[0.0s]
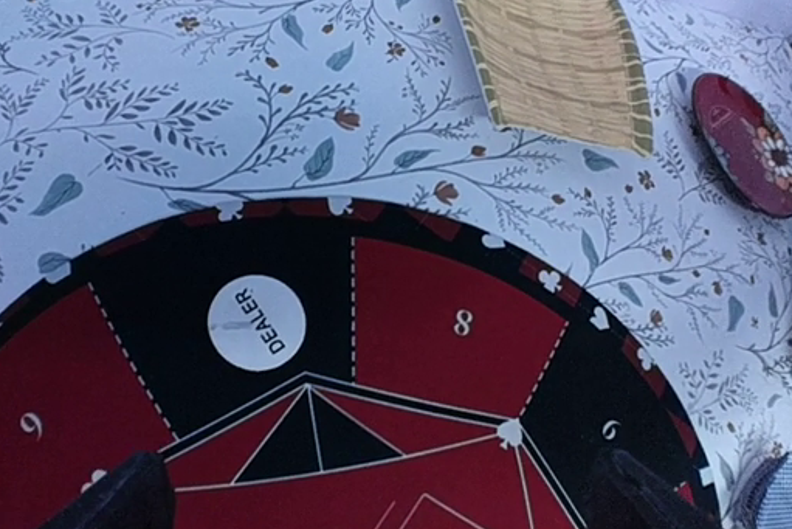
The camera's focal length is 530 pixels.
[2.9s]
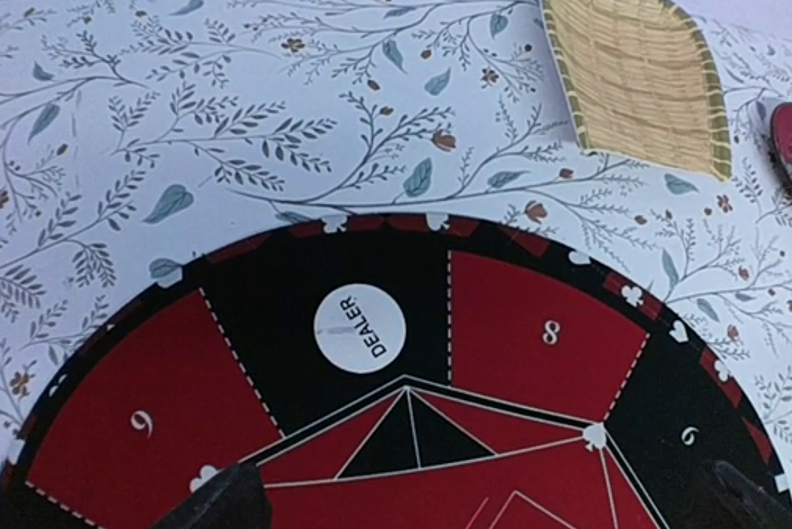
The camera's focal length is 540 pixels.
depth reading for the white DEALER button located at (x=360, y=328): 26.4 cm
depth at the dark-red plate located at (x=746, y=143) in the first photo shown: 41.9 cm
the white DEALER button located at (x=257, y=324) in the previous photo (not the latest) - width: 4.8 cm
